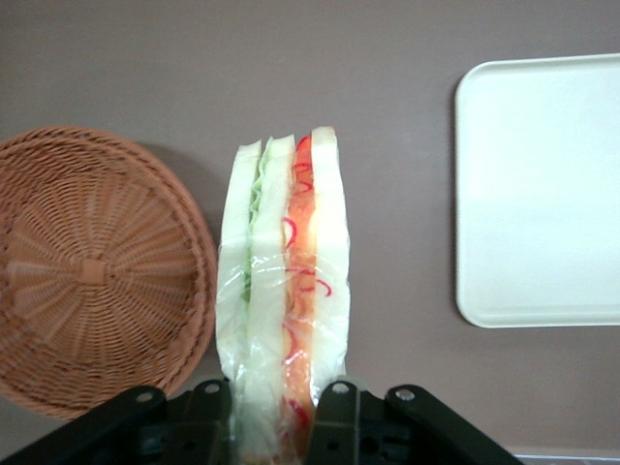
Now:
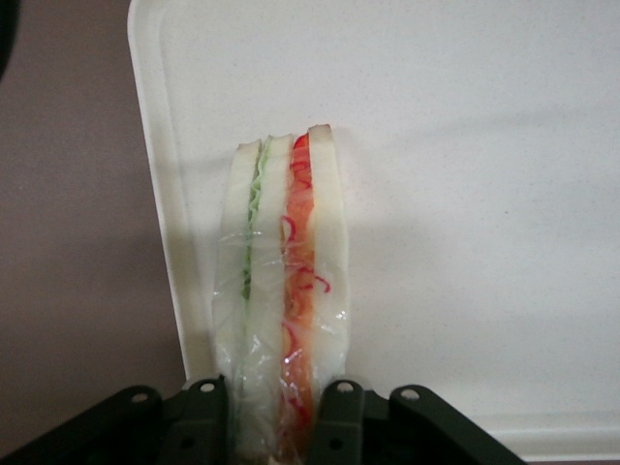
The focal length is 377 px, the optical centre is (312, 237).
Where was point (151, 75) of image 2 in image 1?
[460, 113]
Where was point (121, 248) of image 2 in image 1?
[422, 203]
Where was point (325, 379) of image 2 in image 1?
moved
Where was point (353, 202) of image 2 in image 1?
[555, 186]
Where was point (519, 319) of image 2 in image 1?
out of view
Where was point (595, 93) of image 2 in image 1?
out of view
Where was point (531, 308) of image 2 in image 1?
out of view
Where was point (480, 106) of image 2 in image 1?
out of view
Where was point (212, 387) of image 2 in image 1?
on the gripper
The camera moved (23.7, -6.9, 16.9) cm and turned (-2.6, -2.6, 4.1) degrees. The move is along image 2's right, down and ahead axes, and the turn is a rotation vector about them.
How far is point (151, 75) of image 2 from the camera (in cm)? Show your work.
Match in image 1: (460, 113)
Lens distortion: small
Corrected for the turn = (460, 113) rotated by (2.6, 2.6, -4.1) degrees = (473, 80)
Parallax in x = 473 - 151 = 322 px
Pixels from centre = 473 - 312 = 161 px
Depth = (focal length × move right - pixels from centre × move ahead) / parallax = (377 × 23.7 - 161 × 16.9) / 322 = (8934.9 - 2720.9) / 322 = 6214 / 322 = 19.3 cm
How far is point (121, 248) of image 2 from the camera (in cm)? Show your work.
Match in image 1: (422, 203)
Lens distortion: small
Corrected for the turn = (422, 203) rotated by (2.6, 2.6, -4.1) degrees = (438, 176)
Parallax in x = 438 - 121 = 317 px
Pixels from centre = 438 - 312 = 126 px
Depth = (focal length × move right - pixels from centre × move ahead) / parallax = (377 × 23.7 - 126 × 16.9) / 317 = (8934.9 - 2129.4) / 317 = 6805.5 / 317 = 21.5 cm
